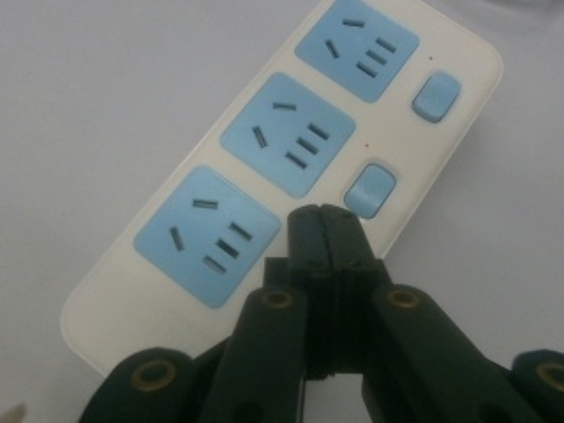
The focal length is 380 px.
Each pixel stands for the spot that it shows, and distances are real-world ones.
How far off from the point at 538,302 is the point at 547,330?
0.42 inches

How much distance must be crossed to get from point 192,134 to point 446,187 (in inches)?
4.18

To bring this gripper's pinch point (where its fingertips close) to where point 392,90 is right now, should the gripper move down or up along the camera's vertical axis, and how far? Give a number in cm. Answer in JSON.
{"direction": "up", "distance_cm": 4.8}

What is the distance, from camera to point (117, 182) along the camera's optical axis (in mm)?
152

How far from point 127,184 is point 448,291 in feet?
0.43

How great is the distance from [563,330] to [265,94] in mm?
142

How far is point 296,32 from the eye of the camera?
136mm

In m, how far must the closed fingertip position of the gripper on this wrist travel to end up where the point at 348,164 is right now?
0.03

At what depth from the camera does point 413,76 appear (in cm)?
13.3

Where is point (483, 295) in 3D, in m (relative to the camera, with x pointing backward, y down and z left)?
(-0.146, 0.032, -0.078)

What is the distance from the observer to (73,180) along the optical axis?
0.15 meters

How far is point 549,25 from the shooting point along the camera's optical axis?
0.17m

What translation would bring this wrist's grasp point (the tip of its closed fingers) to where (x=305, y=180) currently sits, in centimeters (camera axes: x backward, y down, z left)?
(-1.1, -1.6, 0.2)

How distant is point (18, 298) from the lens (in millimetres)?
141

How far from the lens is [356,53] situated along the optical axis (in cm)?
13.5

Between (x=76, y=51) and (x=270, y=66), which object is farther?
(x=76, y=51)

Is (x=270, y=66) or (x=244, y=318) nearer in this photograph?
(x=244, y=318)

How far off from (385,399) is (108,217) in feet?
0.40

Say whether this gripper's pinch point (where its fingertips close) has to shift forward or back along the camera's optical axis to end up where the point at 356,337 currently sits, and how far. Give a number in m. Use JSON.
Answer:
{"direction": "back", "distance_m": 0.034}

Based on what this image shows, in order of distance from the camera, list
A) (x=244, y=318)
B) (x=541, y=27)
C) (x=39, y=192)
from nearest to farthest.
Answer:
(x=244, y=318)
(x=39, y=192)
(x=541, y=27)

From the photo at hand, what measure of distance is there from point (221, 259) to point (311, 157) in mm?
43

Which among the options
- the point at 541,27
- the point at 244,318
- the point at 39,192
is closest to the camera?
the point at 244,318

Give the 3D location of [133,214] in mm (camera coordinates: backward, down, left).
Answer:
(-149, 1, 58)

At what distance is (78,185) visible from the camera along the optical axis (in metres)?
0.15

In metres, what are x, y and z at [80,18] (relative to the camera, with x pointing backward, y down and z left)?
(-0.169, -0.085, 0.089)

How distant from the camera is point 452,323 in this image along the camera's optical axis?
6.4 centimetres

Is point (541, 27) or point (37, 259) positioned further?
point (541, 27)
